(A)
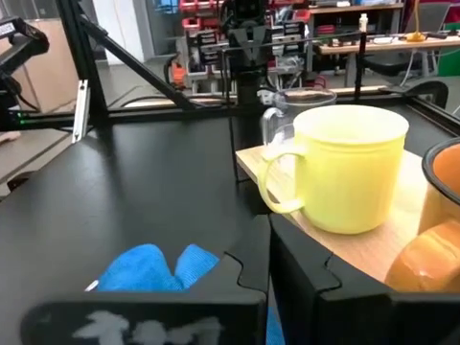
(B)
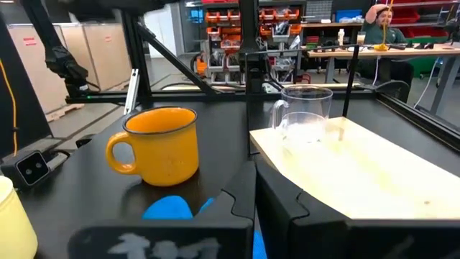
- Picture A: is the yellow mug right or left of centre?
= right
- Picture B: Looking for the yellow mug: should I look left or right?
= left
